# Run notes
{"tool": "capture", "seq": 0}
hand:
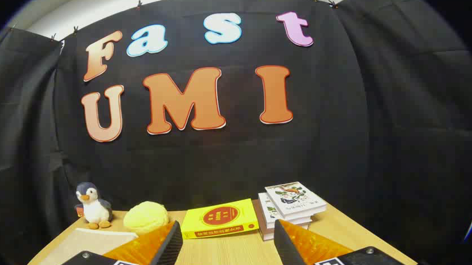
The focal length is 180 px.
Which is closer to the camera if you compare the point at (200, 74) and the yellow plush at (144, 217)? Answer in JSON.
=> {"answer": "yellow plush at (144, 217)"}
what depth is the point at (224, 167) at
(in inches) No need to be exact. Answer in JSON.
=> {"answer_in": 32}
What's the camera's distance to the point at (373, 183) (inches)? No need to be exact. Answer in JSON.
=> {"answer_in": 30}
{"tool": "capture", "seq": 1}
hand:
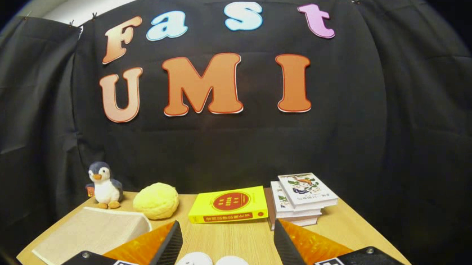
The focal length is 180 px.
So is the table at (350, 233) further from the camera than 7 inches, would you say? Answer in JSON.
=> {"answer": true}
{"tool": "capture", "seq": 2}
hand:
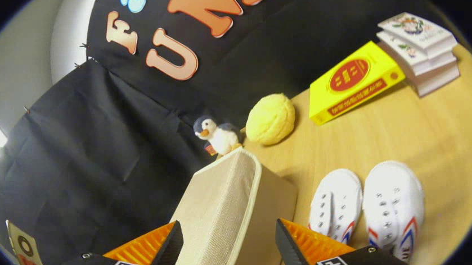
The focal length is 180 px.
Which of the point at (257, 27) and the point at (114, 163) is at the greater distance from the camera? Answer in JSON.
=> {"answer": "point at (114, 163)"}
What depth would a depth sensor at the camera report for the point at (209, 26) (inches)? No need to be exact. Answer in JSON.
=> {"answer_in": 25}
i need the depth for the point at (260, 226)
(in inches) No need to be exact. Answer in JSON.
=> {"answer_in": 9}
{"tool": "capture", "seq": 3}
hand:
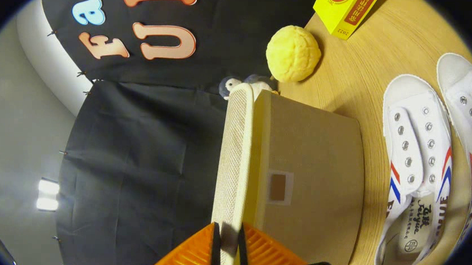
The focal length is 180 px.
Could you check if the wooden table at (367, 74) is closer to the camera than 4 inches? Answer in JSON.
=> {"answer": false}
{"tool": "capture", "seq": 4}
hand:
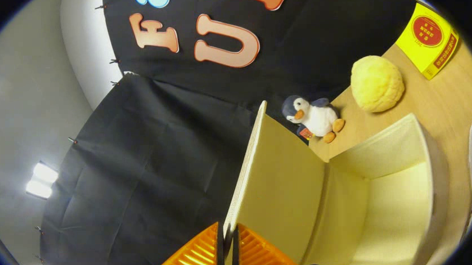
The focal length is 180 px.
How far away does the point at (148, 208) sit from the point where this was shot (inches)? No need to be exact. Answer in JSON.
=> {"answer_in": 33}
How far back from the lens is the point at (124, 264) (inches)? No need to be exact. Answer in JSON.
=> {"answer_in": 24}
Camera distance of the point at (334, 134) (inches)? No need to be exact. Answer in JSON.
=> {"answer_in": 25}
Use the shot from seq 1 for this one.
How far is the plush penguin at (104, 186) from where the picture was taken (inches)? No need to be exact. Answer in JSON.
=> {"answer_in": 21}
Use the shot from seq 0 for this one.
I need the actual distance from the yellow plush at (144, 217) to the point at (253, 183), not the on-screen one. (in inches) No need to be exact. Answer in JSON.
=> {"answer_in": 20}
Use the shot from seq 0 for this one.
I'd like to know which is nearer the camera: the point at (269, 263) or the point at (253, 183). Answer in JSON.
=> {"answer": "point at (269, 263)"}
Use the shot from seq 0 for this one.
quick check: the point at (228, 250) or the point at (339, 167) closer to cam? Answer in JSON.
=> {"answer": "point at (228, 250)"}
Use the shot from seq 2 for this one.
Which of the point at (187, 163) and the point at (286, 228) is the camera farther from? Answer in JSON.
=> {"answer": "point at (187, 163)"}
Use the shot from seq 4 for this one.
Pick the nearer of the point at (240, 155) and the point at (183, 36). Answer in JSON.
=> {"answer": "point at (183, 36)"}
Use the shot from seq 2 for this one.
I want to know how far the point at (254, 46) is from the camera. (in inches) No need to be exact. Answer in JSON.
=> {"answer_in": 26}
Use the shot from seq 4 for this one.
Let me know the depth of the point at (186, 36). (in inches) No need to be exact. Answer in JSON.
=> {"answer_in": 31}
